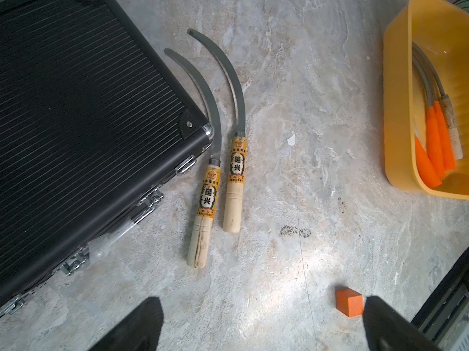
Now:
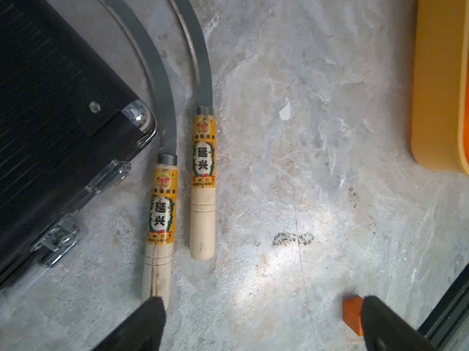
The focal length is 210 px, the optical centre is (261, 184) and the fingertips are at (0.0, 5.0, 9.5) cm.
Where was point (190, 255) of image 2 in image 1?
[223, 230]
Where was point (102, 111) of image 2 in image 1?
[193, 126]
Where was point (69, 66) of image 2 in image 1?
[175, 99]
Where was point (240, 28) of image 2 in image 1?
[264, 87]
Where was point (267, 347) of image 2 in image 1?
[273, 319]
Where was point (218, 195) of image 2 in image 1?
[244, 192]
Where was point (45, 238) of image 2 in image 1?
[146, 198]
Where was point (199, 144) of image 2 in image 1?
[236, 154]
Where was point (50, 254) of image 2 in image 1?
[138, 214]
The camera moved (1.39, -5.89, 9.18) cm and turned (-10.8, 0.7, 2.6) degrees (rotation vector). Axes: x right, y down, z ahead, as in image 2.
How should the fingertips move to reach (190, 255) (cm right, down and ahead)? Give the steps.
In image 1: (223, 230)
Lens distortion: small
With the camera's turn undone = (223, 230) rotated by (10.8, -0.7, -2.6) degrees = (222, 191)
Shift in y = 191 - 255 = -64 px
Pixels from centre = 191 - 184 = 7 px
Depth = (focal length * move down - pixels from centre * move ahead) / shift = (210 * (-5.89) - 7 * 9.18) / (-64) = (-1236.9 - 64.26) / (-64) = -1301.16 / (-64) = 20.3 cm
Right of the camera ~ -6.9 cm
Down from the camera ~ 6.4 cm
From the fingertips = (right, down, depth) - fingertips = (-6.9, 6.4, 20.3) - (0.0, 5.0, 9.5) = (-6.9, 1.4, 10.8) cm
Is that point where the fingertips would close? no
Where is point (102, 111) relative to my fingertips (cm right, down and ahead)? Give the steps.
In image 1: (193, 126)
Lens distortion: small
With the camera's turn undone = (193, 126) rotated by (10.8, -0.7, -2.6) degrees = (181, 84)
Shift in x = 181 - 102 = 79 px
Pixels from centre = 181 - 261 = -80 px
Depth = (focal length * move right - pixels from centre * move ahead) / shift = (210 * 1.39 - (-80) * 9.18) / 79 = (291.9 - (-734.4)) / 79 = 1026.3 / 79 = 13.0 cm
Right of the camera ~ -9.9 cm
Down from the camera ~ -4.3 cm
From the fingertips = (right, down, depth) - fingertips = (-9.9, -4.3, 13.0) - (0.0, 5.0, 9.5) = (-9.9, -9.3, 3.5) cm
Is that point where the fingertips would close? no
